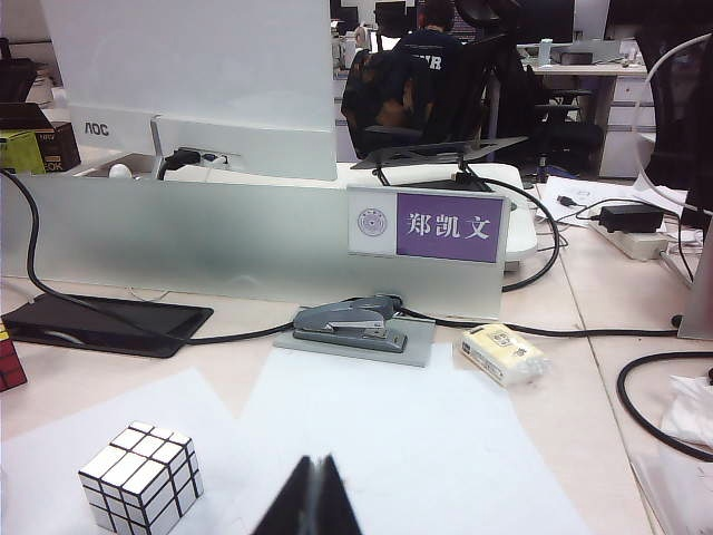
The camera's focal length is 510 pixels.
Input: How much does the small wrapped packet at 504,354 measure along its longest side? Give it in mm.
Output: ~84 mm
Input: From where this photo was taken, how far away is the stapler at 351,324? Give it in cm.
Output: ~58.3 cm
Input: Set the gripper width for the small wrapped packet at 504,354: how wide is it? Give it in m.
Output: ~0.055 m
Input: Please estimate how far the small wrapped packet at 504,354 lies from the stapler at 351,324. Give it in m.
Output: ~0.171 m
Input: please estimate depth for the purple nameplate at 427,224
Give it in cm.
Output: ~59.4 cm
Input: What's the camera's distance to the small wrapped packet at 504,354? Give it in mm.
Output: ~529 mm
